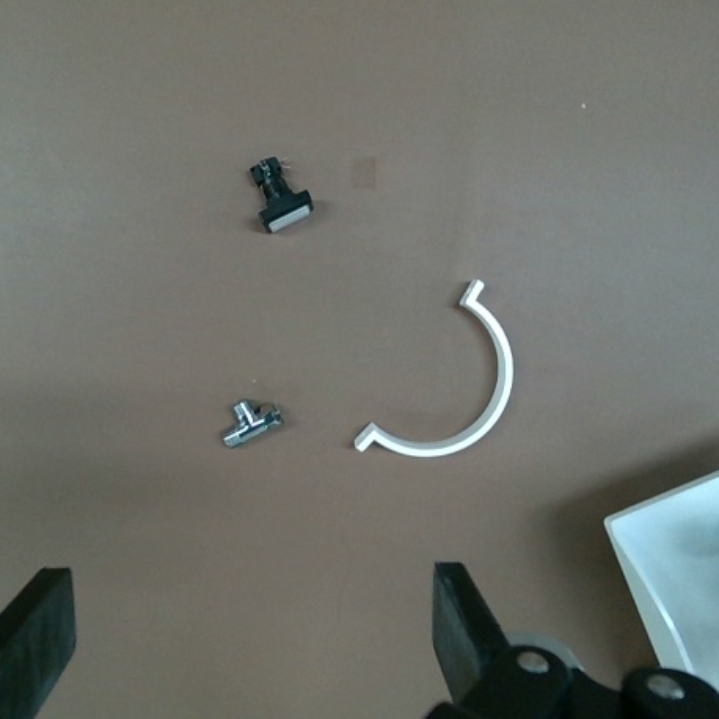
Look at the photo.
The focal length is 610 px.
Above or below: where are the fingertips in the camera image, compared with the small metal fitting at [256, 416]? below
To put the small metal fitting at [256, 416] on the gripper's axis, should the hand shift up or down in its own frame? down
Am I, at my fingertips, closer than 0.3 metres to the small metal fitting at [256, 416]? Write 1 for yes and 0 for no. 0
